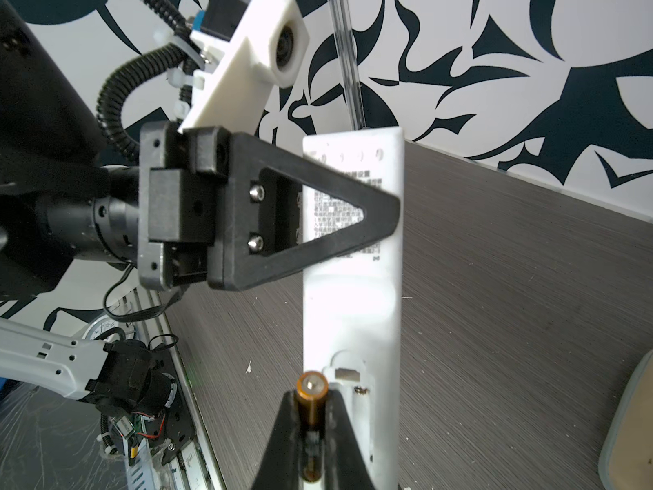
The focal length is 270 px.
Q1. i need the depth for the batteries at (312, 396)
A1. Maybe 85 mm.

Q2. How far does the spot at (342, 142) lie from the point of view of this shot?
A2. 129 mm.

Q3. Which is further off, the spot at (521, 116) or the spot at (222, 60)?
A3. The farther one is the spot at (521, 116).

